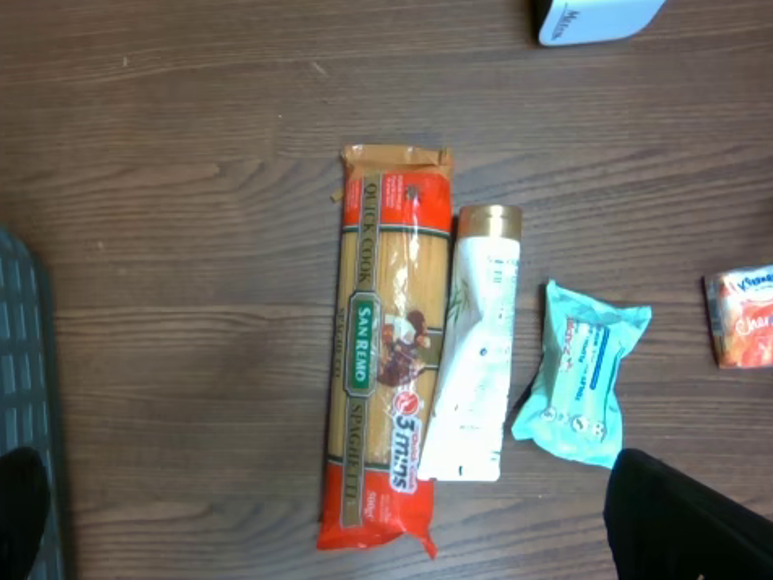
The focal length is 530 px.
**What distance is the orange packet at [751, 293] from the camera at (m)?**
0.396 metres from the camera.

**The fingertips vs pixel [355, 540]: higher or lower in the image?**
In the image, the fingertips appear higher than pixel [355, 540].

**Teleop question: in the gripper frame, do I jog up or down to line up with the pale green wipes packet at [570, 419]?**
It's down.

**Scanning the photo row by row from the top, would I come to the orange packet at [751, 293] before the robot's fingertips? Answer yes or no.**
Yes.

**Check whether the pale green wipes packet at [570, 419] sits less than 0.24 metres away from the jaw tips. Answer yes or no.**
No

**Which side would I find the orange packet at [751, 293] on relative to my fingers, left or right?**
The orange packet at [751, 293]? right.

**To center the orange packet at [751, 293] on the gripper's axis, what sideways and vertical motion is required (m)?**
Move the gripper 0.329 metres to the right and 0.103 metres down.

